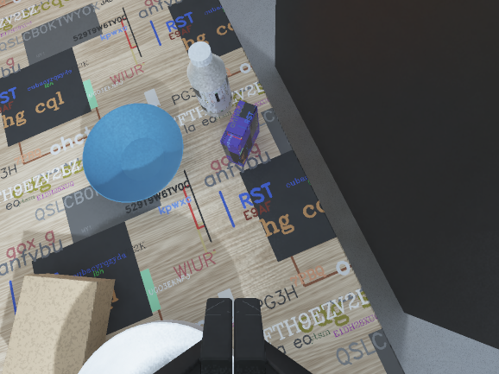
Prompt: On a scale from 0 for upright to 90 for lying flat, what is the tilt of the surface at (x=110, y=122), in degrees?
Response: 41°

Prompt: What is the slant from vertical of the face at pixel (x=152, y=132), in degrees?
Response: 53°

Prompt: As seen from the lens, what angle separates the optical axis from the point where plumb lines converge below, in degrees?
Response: 13°

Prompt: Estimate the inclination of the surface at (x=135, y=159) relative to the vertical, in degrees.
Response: 90°

